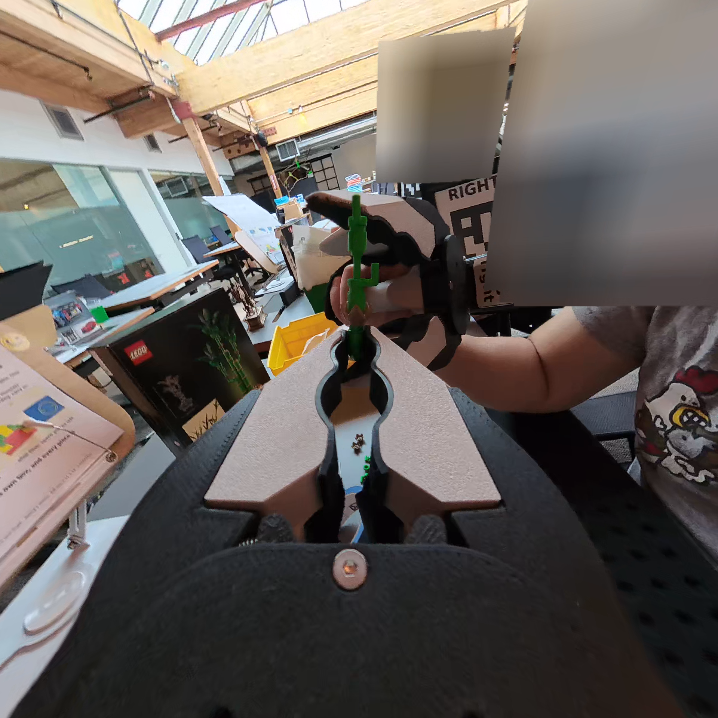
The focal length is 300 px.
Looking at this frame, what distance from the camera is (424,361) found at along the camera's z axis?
18.0 centimetres

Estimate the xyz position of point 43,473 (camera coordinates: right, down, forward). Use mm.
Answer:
(-345, 126, 330)

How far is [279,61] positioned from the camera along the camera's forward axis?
4.948 m

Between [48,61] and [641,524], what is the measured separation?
22.839 feet

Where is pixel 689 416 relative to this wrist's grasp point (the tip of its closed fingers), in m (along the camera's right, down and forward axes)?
(0.279, 0.062, 0.101)

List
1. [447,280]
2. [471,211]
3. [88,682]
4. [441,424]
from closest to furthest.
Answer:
[88,682], [441,424], [447,280], [471,211]

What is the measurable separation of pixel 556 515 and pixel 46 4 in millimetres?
5799

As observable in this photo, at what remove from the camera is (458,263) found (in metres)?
0.223

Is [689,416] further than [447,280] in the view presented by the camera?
Yes

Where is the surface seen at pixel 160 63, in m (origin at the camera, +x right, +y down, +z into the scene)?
(-3.094, -4.613, 4.706)

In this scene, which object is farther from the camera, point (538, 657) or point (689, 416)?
point (689, 416)

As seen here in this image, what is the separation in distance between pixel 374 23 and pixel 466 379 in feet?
22.158

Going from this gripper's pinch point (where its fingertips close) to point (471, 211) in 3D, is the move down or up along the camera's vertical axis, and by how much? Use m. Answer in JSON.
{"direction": "up", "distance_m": 0.280}

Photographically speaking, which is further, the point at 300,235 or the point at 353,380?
the point at 300,235

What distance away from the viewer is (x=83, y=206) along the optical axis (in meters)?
4.550

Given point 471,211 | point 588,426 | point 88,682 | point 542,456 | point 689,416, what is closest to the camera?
point 88,682

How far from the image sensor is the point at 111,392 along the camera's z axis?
2.770m

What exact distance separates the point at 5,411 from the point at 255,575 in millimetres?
466

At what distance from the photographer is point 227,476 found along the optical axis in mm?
69

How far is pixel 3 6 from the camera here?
267.9 centimetres

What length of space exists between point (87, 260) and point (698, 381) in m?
6.169

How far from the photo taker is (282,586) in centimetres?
4.8

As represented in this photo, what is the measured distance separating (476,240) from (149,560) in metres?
0.699

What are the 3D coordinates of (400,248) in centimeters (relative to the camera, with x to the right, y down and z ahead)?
(2.4, -6.4, 17.3)

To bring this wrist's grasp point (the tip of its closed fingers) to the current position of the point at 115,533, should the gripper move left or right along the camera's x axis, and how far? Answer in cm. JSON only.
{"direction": "left", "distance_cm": 36.3}

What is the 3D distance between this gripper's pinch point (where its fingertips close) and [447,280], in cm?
8.9

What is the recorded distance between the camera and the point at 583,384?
1.143 ft
